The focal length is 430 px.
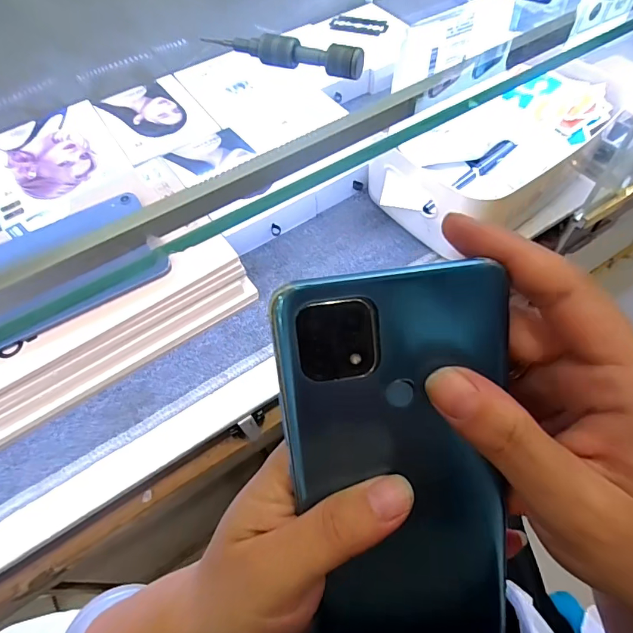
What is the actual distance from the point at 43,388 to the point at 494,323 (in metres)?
0.440

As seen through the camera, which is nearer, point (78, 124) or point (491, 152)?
point (491, 152)

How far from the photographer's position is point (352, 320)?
0.429 ft

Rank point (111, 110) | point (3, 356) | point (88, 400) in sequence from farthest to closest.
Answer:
1. point (111, 110)
2. point (88, 400)
3. point (3, 356)

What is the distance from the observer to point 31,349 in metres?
0.422

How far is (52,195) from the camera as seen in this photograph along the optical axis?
0.545 m

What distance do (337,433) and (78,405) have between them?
1.310 feet

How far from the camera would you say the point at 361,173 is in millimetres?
583

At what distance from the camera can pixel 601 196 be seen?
55.7 centimetres

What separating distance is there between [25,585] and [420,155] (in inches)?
25.28

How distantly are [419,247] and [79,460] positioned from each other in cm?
45.4

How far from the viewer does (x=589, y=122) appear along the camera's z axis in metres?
0.519

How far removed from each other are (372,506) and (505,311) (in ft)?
0.247

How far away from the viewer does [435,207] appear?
0.488 meters

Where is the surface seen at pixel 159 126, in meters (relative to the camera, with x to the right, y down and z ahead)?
(-0.229, -0.278, 0.625)

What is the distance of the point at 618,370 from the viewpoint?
0.396 feet

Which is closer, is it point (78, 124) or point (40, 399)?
point (40, 399)

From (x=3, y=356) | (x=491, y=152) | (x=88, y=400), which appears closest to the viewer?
(x=3, y=356)

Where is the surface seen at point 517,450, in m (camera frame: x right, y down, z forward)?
(0.058, 0.039, 0.124)

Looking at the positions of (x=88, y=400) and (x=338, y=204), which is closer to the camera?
(x=88, y=400)

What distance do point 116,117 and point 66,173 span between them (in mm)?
130

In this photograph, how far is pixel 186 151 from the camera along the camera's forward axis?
1.940 feet

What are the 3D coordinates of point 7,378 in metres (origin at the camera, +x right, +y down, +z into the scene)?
(-0.301, 0.061, 0.417)
